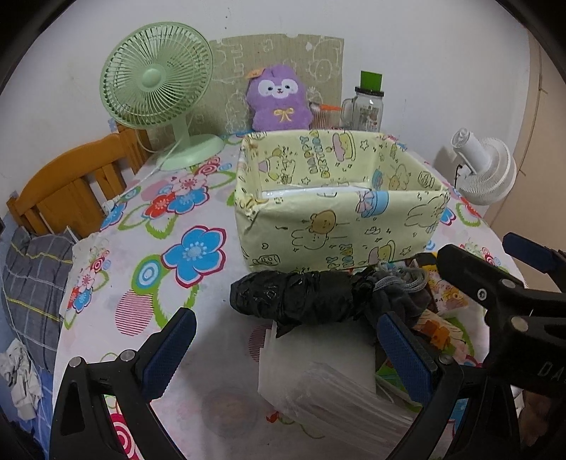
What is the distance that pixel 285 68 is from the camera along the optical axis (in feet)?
1.313

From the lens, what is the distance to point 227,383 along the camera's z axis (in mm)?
150

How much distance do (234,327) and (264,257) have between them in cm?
7.1

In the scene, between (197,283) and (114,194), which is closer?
(197,283)

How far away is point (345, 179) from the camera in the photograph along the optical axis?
0.300 m

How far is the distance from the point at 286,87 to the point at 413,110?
0.445 metres

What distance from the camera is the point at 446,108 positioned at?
0.498 meters

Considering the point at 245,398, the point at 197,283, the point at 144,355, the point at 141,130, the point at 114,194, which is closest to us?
the point at 144,355

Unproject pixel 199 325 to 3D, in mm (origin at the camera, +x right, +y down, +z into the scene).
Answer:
(-81, 74, 185)

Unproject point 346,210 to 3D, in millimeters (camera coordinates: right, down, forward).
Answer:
(46, -28, 157)

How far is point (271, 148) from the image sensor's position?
0.260 meters

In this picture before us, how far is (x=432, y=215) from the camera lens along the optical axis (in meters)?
0.172

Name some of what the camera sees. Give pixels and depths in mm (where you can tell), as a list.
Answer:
- purple plush (279,99): 394 mm
- green fan (159,88): 244 mm
- black rolled bag (301,297): 152 mm
- grey drawstring pouch (400,287): 146 mm
- white fan (485,170)
- glass jar (368,106)

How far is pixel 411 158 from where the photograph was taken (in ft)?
0.675

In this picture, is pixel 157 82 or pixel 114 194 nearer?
pixel 157 82

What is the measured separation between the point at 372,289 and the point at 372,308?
0.52 inches

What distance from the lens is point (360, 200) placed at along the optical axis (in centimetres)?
15.2

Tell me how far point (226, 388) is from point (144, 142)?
2.040 feet
